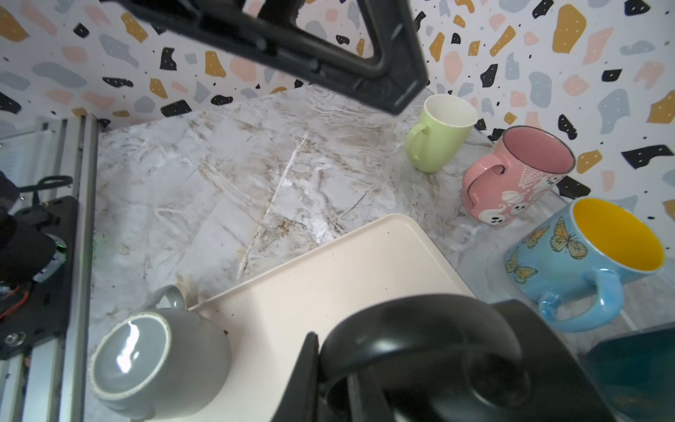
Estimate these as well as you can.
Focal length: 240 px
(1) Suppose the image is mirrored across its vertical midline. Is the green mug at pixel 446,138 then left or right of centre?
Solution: Left.
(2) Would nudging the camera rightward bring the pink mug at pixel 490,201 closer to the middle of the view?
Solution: Yes.
